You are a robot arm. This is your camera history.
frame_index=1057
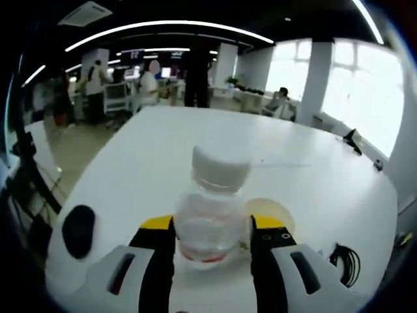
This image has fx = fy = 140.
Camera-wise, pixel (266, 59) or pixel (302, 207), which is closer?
pixel (302, 207)
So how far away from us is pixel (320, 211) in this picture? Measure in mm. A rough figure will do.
253
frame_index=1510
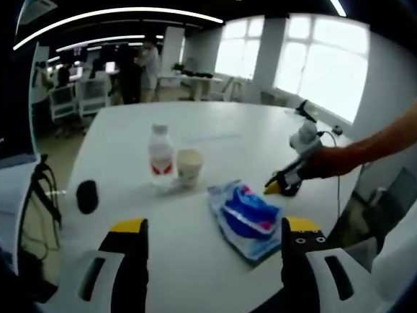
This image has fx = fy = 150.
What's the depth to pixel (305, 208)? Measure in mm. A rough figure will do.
372
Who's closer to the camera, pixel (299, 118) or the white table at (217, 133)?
white table at (217, 133)
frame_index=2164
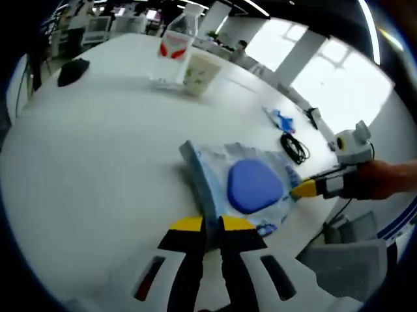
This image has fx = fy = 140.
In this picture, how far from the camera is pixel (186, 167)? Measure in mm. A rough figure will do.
154
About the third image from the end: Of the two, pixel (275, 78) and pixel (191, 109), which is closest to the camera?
pixel (191, 109)
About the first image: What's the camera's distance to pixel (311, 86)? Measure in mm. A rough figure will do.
2177
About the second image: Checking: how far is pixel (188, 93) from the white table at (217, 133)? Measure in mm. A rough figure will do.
3281
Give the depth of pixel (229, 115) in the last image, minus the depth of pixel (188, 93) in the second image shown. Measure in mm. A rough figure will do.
-3312
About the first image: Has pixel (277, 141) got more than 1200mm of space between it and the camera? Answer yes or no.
no
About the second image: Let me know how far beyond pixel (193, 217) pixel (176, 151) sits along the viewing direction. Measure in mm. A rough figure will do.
206
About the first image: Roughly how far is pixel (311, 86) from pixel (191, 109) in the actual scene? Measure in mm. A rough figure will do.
2943
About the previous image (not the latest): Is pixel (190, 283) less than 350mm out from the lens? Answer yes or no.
yes
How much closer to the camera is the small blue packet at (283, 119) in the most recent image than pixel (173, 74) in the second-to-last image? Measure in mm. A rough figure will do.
2739
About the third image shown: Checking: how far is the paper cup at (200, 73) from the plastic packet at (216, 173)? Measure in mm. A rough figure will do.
182
